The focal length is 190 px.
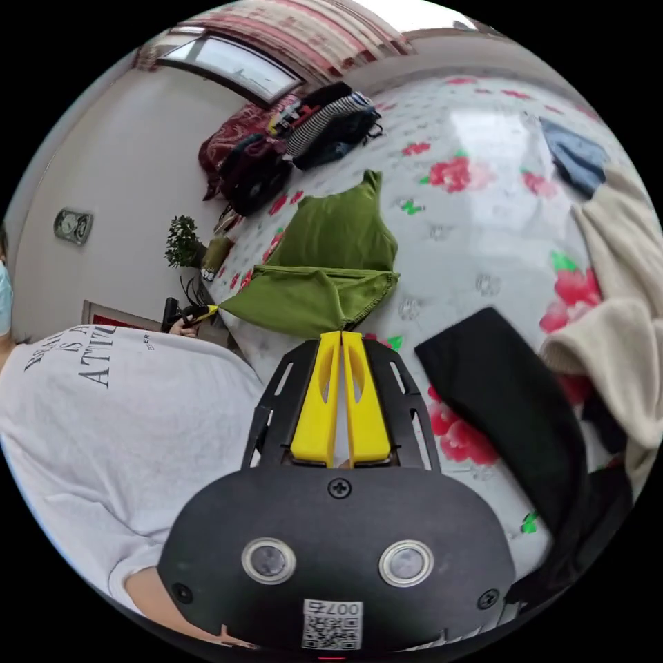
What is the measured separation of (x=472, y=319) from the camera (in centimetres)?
25.9

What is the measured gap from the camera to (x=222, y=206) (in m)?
1.72

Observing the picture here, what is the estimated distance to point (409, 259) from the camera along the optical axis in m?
0.36

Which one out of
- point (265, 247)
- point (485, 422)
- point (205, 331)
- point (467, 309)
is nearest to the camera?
point (485, 422)

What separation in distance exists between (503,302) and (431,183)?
364 millimetres

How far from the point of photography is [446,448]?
248mm

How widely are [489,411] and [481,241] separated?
30.0cm

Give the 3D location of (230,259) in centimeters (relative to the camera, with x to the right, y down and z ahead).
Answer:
(-74.1, -57.5, 120.7)

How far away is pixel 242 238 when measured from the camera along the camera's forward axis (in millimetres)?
1174

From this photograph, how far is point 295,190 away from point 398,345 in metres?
1.02

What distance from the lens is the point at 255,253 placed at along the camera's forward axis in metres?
0.91

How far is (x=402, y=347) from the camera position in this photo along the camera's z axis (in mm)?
336

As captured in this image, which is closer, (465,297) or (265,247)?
(465,297)

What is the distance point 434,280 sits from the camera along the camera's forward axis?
1.061ft

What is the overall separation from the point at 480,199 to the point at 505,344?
0.32 m

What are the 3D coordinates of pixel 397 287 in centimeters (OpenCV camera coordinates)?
(12.7, -10.4, 36.8)

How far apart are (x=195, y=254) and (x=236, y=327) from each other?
1344 millimetres

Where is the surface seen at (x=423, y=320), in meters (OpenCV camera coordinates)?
(0.158, -0.035, 0.323)

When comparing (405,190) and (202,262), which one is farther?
(202,262)

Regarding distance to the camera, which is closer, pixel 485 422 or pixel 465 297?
pixel 485 422

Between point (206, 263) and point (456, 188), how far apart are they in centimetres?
166.1

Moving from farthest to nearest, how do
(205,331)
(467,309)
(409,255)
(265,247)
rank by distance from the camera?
1. (205,331)
2. (265,247)
3. (409,255)
4. (467,309)

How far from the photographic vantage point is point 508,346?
0.21 m
